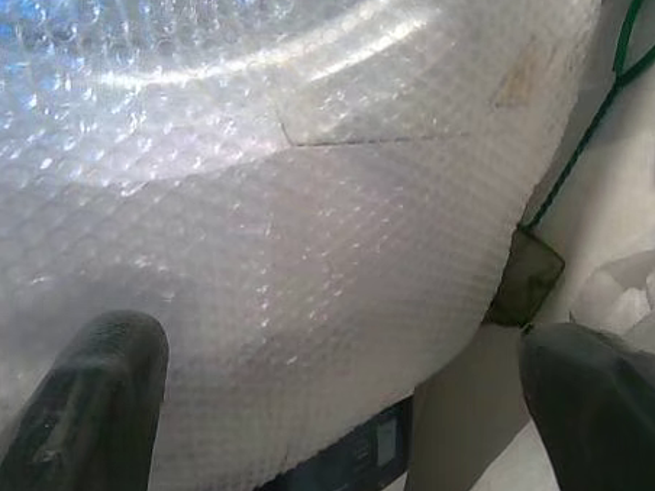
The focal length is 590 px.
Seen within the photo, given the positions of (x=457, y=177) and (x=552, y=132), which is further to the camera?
(x=552, y=132)

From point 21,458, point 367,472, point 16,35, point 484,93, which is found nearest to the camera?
point 21,458

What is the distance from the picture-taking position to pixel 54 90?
198 millimetres

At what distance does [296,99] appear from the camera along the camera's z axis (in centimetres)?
24.9

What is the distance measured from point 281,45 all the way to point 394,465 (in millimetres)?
393

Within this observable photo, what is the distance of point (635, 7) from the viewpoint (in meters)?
0.440

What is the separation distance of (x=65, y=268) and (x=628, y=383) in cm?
19.2

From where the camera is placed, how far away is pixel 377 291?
0.327m

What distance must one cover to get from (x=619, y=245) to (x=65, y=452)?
489 millimetres

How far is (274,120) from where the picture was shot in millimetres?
245

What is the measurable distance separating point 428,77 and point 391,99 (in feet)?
0.080

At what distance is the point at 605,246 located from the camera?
484 millimetres

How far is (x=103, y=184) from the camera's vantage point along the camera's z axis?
0.682 ft

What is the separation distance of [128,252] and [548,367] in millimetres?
172

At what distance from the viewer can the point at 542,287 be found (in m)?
0.524

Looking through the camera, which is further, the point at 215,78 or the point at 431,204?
the point at 431,204

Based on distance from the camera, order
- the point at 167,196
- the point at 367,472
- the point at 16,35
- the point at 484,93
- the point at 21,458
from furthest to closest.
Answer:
1. the point at 367,472
2. the point at 484,93
3. the point at 167,196
4. the point at 16,35
5. the point at 21,458

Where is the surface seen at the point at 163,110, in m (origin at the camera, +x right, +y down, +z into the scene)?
(-0.063, -0.050, 0.220)

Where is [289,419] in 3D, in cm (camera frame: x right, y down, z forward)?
(-2.3, 10.1, 33.1)

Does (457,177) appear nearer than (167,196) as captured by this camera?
No

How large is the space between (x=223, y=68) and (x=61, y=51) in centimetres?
6.1

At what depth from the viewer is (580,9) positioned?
1.109 ft

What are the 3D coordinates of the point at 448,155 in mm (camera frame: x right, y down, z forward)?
(64, -47, 321)
